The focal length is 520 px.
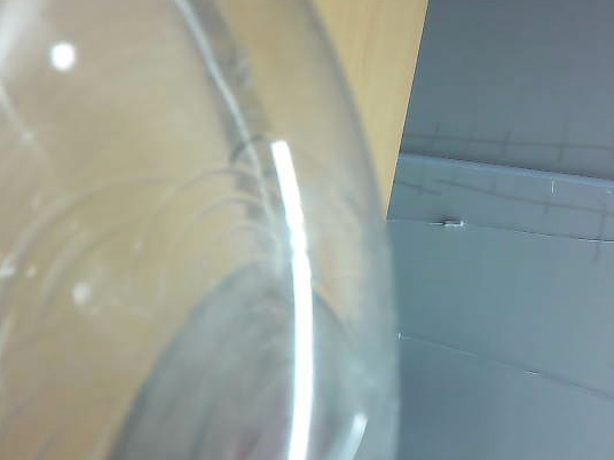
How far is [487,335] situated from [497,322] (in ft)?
0.188

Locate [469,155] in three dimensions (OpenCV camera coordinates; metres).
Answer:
(0.553, -0.256, 1.790)

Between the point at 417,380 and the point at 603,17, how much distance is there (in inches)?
51.92

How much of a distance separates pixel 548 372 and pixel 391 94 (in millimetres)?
1410

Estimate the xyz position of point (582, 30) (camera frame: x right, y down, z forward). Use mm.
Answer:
(875, -636, 1675)

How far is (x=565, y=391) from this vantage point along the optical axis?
1.654 metres

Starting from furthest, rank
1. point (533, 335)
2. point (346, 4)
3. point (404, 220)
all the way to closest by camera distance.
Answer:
point (404, 220)
point (533, 335)
point (346, 4)

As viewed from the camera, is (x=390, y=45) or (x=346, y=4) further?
(x=390, y=45)

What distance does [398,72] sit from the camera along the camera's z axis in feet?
1.970

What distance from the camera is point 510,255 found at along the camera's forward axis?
1727mm

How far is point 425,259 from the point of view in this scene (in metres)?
1.827

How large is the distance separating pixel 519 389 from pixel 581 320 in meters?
0.293

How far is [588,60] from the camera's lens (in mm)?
1665

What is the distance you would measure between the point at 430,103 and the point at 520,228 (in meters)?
0.531

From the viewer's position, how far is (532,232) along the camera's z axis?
1706 millimetres

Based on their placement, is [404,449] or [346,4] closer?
[346,4]

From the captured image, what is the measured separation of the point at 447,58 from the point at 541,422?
1.250m

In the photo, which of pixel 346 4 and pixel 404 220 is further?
pixel 404 220

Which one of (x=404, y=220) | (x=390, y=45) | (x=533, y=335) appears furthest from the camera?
(x=404, y=220)

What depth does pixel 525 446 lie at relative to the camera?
5.539 feet

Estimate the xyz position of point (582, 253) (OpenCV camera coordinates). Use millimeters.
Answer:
(862, 74, 1649)

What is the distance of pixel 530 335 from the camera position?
169.4 cm

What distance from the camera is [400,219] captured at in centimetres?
186.9
